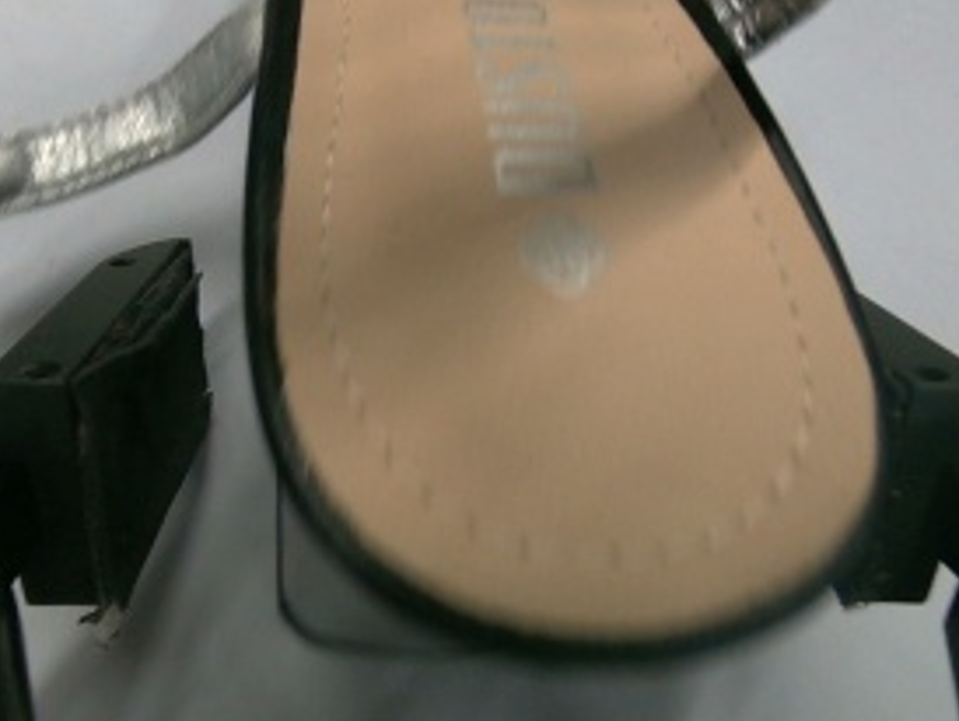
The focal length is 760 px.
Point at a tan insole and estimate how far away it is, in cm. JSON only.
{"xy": [579, 397], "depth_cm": 5.8}
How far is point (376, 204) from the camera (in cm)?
6.4
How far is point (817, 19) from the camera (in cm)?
15.5
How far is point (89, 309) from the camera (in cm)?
7.6
